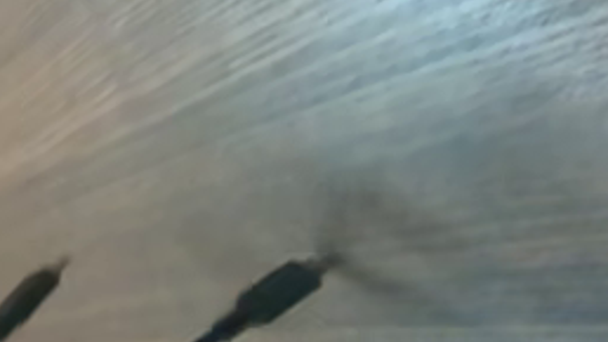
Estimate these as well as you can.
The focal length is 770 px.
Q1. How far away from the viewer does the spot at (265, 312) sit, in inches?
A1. ~9.7 in.

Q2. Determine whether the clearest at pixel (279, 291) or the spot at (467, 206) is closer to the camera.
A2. The spot at (467, 206).

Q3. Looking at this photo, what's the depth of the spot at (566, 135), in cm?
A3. ~15.7 cm.

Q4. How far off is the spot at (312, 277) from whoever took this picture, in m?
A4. ~0.226 m.

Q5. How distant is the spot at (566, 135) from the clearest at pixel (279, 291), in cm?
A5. ~11.0 cm.

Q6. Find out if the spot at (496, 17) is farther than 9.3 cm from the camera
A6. Yes.

